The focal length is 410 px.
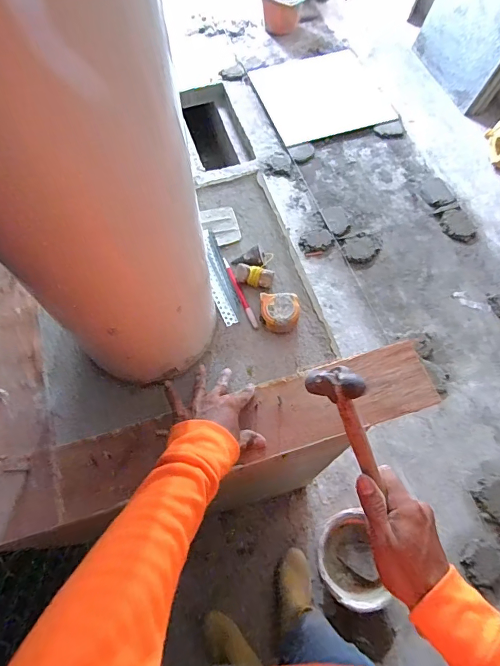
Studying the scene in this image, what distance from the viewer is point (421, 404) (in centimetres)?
61.5

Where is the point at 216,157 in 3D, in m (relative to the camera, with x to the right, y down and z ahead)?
(-0.199, -1.038, 2.442)

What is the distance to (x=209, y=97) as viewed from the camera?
7.245ft

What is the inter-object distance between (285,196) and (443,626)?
172.2 centimetres

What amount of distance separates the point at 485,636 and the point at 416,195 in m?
1.79

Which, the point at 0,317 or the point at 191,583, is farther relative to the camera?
the point at 191,583

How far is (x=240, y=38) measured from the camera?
231.1 cm

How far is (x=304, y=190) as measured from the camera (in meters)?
1.85

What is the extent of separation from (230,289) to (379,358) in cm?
26.8

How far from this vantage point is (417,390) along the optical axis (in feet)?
2.04

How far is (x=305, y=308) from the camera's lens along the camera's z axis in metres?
0.69

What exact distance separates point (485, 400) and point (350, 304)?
585mm

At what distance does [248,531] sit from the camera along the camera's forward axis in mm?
1273

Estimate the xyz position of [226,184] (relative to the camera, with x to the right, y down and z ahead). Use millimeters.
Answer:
(-47, -291, 806)

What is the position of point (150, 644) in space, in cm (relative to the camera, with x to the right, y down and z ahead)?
(-7.6, 24.1, 31.9)

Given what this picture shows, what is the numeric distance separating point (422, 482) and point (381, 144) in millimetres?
1497

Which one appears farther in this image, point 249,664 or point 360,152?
point 360,152

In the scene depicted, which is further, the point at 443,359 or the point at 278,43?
the point at 278,43

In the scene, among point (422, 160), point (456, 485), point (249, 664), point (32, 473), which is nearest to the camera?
point (32, 473)

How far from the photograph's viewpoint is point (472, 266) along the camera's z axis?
1696 mm

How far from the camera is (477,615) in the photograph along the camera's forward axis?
14.45 inches

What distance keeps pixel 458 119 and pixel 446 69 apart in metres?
0.29

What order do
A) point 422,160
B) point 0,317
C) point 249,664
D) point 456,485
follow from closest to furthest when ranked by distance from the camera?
point 0,317
point 249,664
point 456,485
point 422,160
